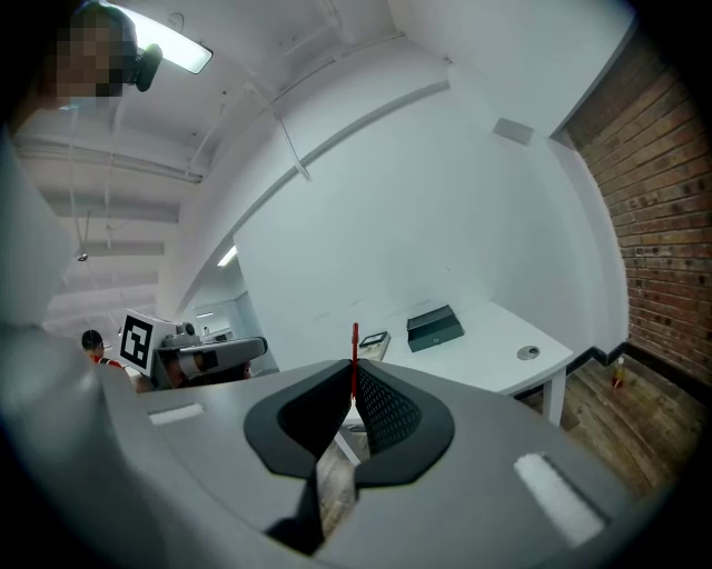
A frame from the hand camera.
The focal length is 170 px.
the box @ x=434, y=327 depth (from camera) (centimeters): 70.2
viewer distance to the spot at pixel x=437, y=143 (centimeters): 78.5
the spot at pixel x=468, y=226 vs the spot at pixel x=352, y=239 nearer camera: spot at pixel x=468, y=226
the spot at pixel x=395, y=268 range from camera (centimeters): 94.1
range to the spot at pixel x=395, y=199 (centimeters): 91.0
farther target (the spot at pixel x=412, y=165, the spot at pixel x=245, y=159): spot at pixel x=245, y=159
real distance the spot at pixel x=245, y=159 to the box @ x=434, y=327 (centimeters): 220.7
